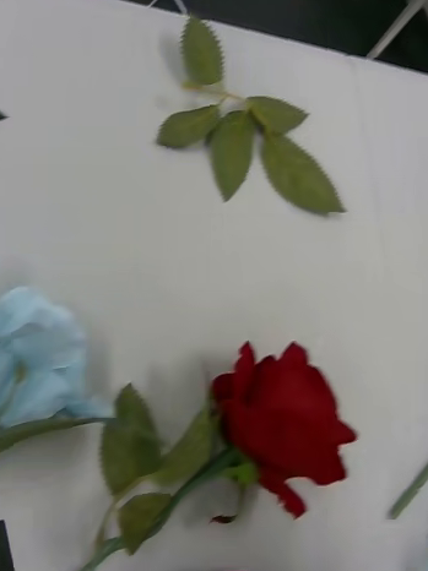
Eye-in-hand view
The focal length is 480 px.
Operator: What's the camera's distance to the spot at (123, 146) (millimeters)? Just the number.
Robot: 298
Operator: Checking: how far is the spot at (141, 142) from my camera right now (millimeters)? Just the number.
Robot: 303
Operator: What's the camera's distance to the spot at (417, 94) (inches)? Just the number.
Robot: 16.2
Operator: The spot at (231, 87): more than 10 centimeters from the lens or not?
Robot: yes
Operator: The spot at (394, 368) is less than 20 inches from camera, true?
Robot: yes
